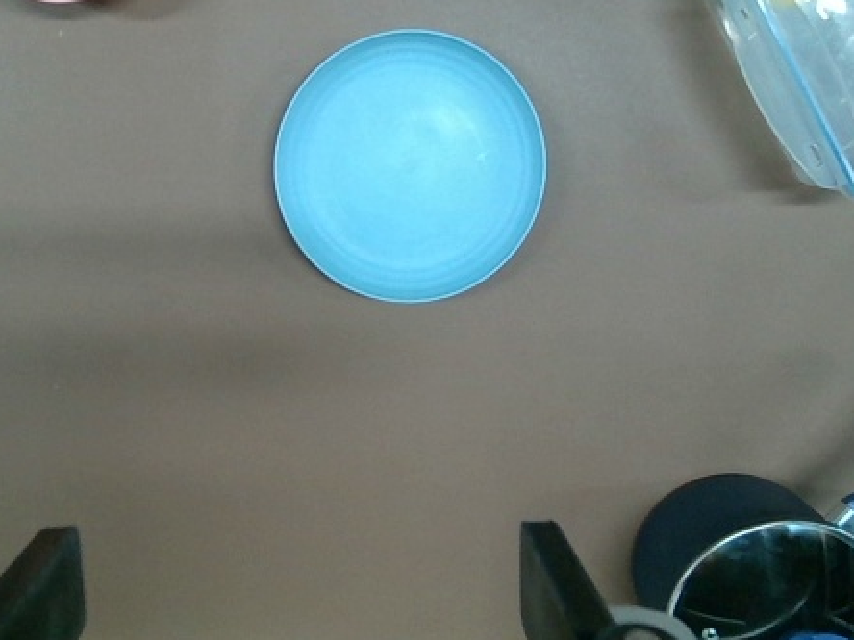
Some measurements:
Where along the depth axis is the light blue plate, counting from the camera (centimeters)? Approx. 56.1 centimetres.
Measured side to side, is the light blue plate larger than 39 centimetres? No.
